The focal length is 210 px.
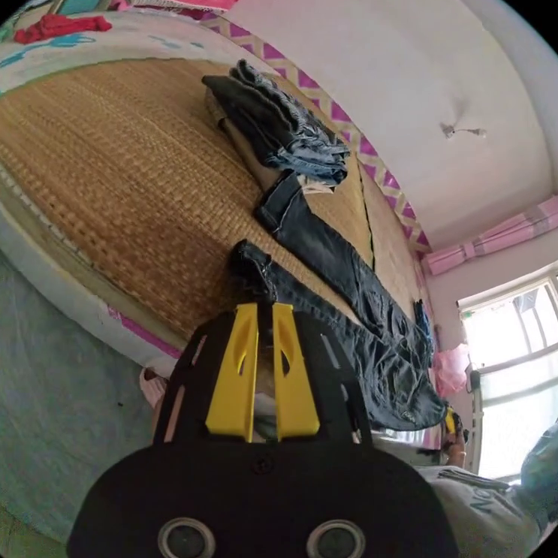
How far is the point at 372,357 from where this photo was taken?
1.024 meters

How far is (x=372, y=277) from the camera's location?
1.467 m

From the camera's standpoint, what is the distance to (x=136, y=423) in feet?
4.399

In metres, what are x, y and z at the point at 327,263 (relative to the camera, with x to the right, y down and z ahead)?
(0.245, -0.082, 1.049)

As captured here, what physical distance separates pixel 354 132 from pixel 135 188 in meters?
4.052

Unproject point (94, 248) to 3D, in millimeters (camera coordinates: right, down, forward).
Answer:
(-421, -82, 372)

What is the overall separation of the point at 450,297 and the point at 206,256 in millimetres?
5172

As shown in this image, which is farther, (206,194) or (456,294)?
(456,294)

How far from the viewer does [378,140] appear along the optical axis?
127.97 inches

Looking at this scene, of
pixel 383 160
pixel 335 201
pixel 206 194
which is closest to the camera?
pixel 206 194

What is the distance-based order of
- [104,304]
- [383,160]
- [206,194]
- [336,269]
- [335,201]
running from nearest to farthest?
[104,304]
[206,194]
[336,269]
[335,201]
[383,160]

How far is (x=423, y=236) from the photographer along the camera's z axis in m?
4.463

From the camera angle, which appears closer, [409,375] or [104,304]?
[104,304]

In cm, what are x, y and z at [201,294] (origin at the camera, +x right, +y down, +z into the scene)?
(-20.4, 3.9, 53.4)

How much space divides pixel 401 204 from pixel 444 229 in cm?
133.7

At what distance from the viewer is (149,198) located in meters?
0.530

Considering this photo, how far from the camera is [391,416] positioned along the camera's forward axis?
1084mm

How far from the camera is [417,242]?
180.88 inches

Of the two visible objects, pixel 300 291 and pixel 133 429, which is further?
pixel 133 429

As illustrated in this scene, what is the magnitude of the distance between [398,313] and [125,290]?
1983 mm

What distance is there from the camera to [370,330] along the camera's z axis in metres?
1.171

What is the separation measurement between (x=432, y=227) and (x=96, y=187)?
18.720 feet

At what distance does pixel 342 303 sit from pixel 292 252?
373 mm
